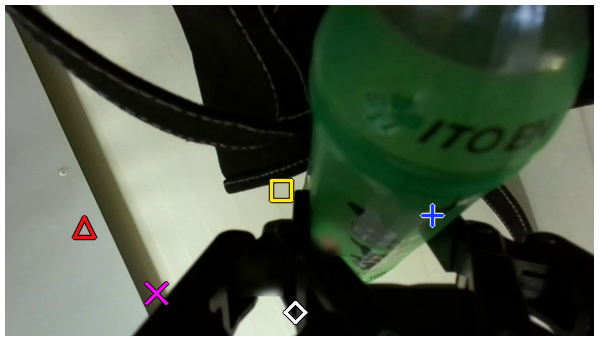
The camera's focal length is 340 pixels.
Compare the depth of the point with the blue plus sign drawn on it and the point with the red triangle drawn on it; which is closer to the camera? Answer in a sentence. Going with the point with the blue plus sign drawn on it.
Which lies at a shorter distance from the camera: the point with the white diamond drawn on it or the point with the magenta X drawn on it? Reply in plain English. Looks like the point with the white diamond drawn on it.
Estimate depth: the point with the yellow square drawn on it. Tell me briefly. Somewhere near 46.3 centimeters.
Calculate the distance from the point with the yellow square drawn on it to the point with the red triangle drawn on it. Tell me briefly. About 42.0 centimeters apart.
